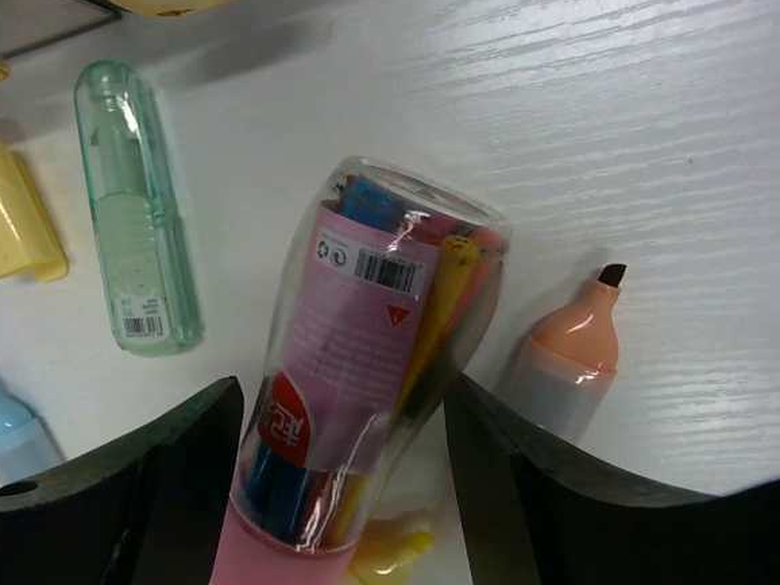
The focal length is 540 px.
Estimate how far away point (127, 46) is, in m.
0.155
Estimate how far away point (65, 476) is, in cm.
8.2
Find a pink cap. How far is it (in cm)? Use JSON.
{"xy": [281, 576], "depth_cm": 13.4}
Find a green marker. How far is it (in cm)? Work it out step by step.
Location: (136, 223)
Opposite edges: (104, 61), (163, 355)
Apparent size = √((163 - 104)² + (355 - 61)²) = 300 px
Actual size ≈ 8.8 cm
Distance from the camera = focal length · actual size / apparent size = 540 · 8.8 / 300 = 15.8 cm
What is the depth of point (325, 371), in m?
0.115
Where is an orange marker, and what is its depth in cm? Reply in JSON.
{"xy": [570, 357], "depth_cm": 13.7}
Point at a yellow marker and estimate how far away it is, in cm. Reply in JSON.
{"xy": [393, 565], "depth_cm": 17.1}
